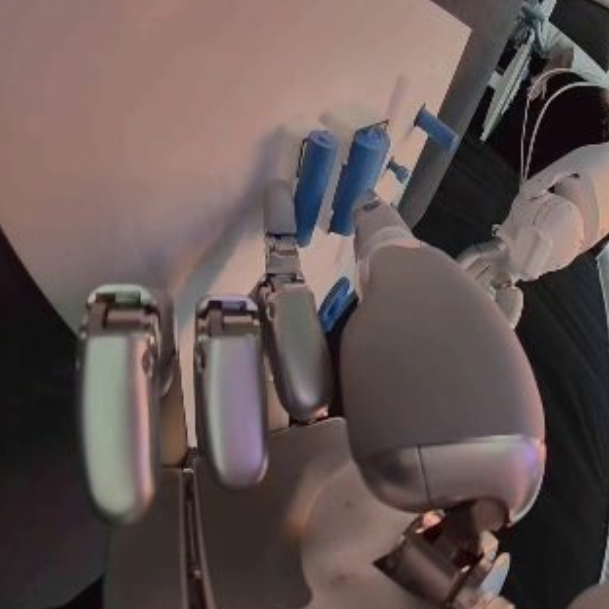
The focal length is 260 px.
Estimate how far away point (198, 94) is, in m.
0.08
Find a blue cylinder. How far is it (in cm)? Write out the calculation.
Location: (362, 172)
Endpoints: (340, 174), (373, 186)
Size in the image = sqrt((373 - 340)^2 + (186 - 174)^2) = 35 px
Real size ≈ 2.1 cm
Depth = focal length * real size / size in the image = 260 * 2.1 / 35 = 15.6 cm
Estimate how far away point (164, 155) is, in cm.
7.9
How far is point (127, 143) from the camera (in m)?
0.07
